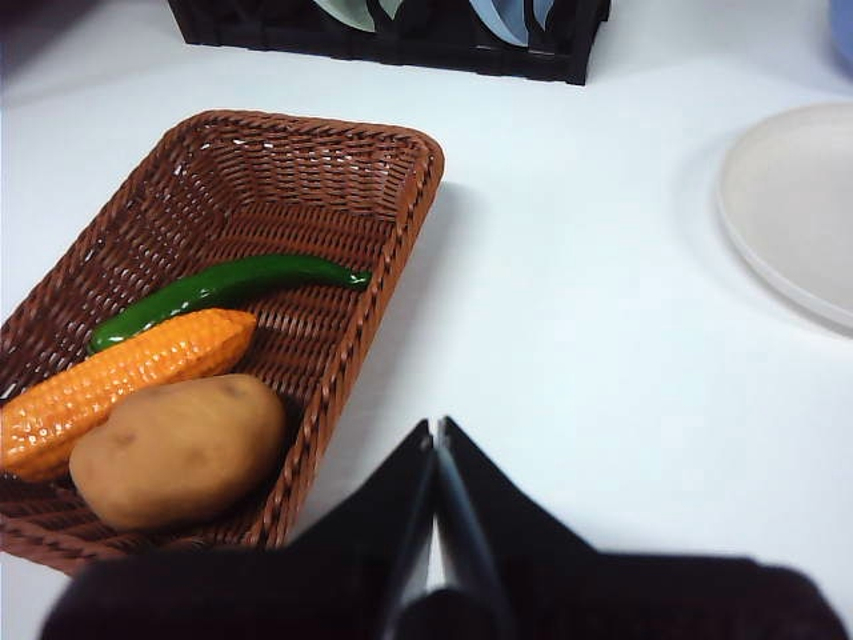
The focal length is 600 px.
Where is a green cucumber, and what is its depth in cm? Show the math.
Location: (220, 287)
Edge pixels: (102, 321), (339, 265)
Span in pixels = √((339 - 102)² + (321 - 265)²) = 244 px
Actual span ≈ 13.6 cm
Distance = focal length × actual span / span in pixels = 600 × 13.6 / 244 = 33.4 cm
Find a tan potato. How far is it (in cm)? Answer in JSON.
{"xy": [179, 451], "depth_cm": 26.3}
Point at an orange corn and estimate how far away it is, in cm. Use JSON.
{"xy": [119, 380], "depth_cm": 29.7}
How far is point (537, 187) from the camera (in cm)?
44.4
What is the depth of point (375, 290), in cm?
30.9
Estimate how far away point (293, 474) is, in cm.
25.2
